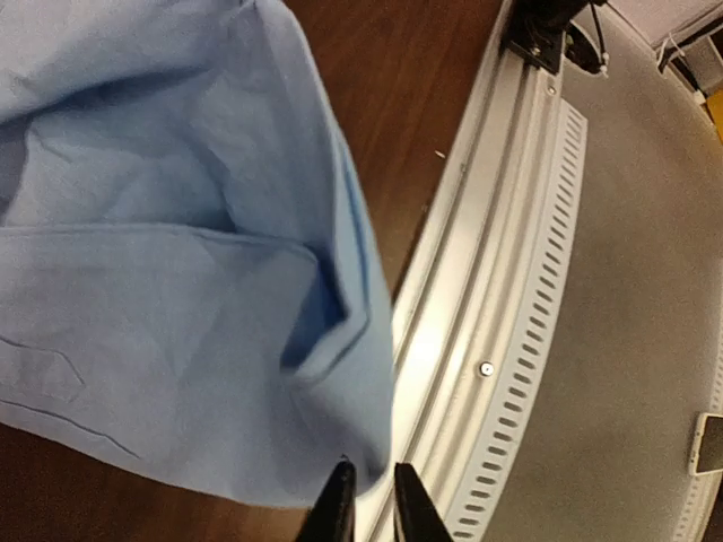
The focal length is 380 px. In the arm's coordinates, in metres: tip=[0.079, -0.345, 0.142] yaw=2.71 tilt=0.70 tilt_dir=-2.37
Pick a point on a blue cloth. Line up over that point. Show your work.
Blue cloth: pixel (194, 299)
Spot straight below the gripper: (315, 421)
Error right in the image ≈ -0.069 m
Error up in the image ≈ 0.064 m
Image right, in the arm's axes = (cos(yaw), sin(yaw)) = (cos(2.71), sin(2.71)) = (-0.908, 0.418)
Image up, in the arm's axes = (-sin(yaw), cos(yaw)) = (-0.418, -0.908)
Move = error right * image right + error up * image up = -0.069 * (-0.908, 0.418) + 0.064 * (-0.418, -0.908) = (0.036, -0.087) m
New position = tip + move = (0.079, -0.345) + (0.036, -0.087) = (0.115, -0.432) m
Length of the move = sqrt(0.036^2 + (-0.087)^2) = 0.094 m
Lined up to begin with (within 0.02 m)? 0.094 >= 0.02, so no
